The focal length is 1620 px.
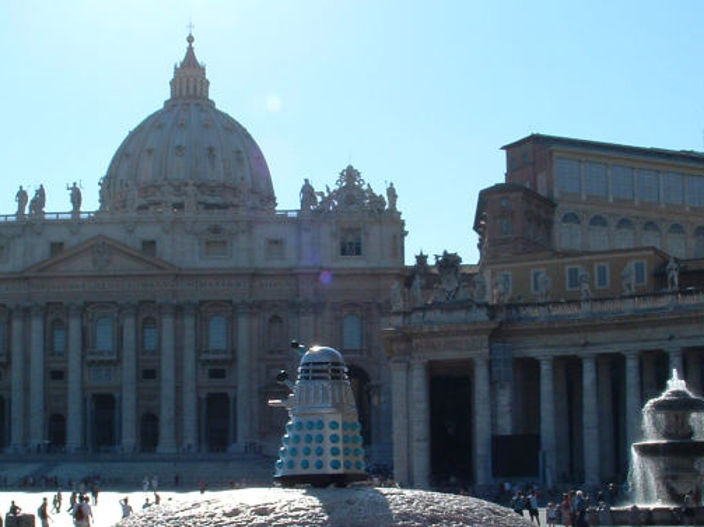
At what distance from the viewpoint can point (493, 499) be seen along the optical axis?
6199cm

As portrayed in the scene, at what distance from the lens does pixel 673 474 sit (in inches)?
1602

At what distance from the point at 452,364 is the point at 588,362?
21.1ft

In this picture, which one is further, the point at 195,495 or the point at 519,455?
the point at 519,455

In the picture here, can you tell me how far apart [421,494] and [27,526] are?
28.8 meters

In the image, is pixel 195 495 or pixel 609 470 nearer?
pixel 195 495

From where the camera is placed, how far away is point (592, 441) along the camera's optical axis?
213 feet

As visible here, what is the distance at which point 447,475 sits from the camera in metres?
71.8

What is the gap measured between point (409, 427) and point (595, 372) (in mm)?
8422

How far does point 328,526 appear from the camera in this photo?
18264 mm

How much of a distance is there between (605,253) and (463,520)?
59115 mm

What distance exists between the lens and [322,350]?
22168mm

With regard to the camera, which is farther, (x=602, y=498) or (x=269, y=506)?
(x=602, y=498)

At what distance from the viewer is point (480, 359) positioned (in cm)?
6730

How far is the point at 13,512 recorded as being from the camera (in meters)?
53.9

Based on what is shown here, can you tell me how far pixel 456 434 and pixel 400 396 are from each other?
4.18 meters

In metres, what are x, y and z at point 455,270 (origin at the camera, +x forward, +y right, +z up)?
(69.22, 4.43, -0.30)

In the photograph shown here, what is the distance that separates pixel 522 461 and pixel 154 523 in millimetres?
48211

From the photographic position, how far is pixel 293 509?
18.6 m

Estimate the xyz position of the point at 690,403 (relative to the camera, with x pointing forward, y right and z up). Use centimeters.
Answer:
(4054, 845, -349)

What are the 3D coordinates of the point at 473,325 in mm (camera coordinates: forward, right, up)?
(67046, 5039, -2549)

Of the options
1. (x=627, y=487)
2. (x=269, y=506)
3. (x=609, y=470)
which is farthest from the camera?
(x=609, y=470)

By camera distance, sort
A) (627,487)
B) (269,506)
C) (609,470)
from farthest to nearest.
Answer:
(609,470) > (627,487) > (269,506)
